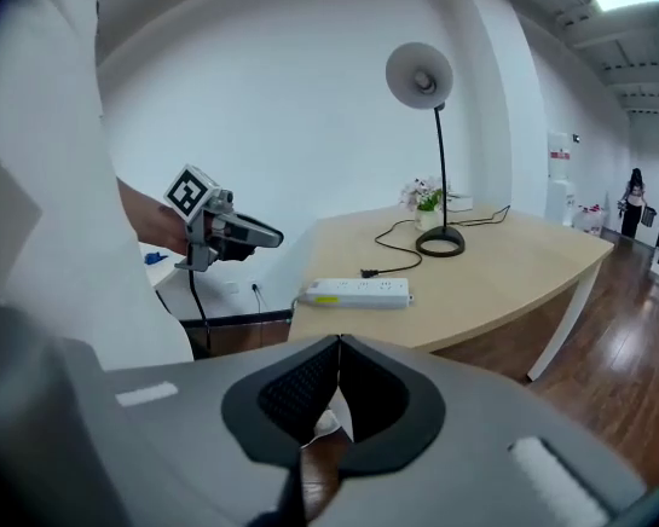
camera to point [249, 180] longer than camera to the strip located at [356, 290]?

Yep.

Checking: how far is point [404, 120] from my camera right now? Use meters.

Approximately 0.853 meters.

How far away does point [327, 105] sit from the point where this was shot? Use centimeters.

Approximately 83.0 centimeters.

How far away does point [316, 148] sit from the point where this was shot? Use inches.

Approximately 37.1 inches.

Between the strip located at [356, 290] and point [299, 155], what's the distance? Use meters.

Approximately 0.951 meters.

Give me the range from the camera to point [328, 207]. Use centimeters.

Approximately 109.8 centimeters.

